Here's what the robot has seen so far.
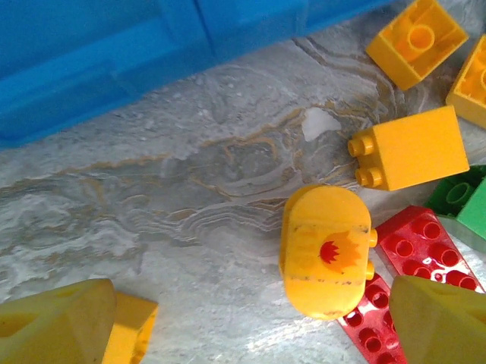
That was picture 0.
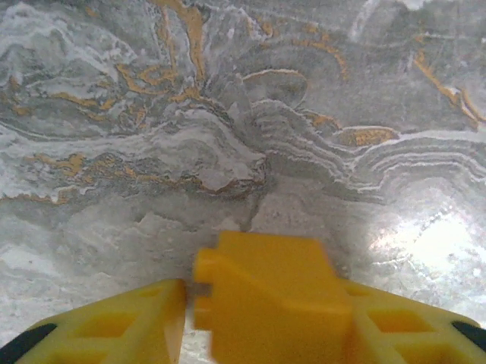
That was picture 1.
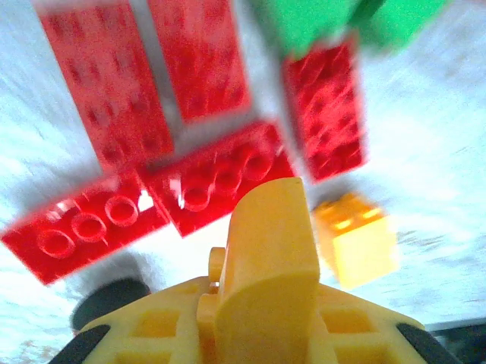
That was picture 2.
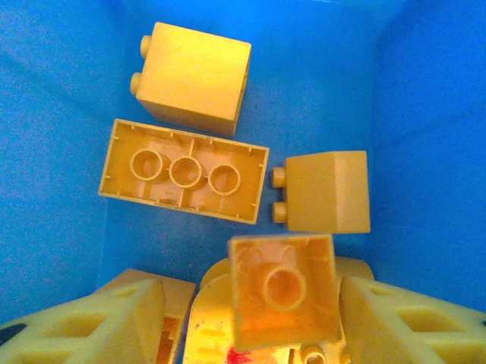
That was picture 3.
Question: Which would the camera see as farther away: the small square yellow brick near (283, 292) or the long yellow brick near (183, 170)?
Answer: the long yellow brick

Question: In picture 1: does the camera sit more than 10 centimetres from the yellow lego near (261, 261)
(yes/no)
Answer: no

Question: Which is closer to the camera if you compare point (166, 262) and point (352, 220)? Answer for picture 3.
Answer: point (352, 220)

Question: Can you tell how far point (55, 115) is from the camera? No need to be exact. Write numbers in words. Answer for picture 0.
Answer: fourteen centimetres

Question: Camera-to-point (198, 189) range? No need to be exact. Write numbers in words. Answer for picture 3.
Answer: thirteen centimetres

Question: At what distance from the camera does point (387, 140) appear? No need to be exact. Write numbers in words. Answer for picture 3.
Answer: thirteen centimetres

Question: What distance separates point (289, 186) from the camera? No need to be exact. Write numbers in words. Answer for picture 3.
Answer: thirteen centimetres

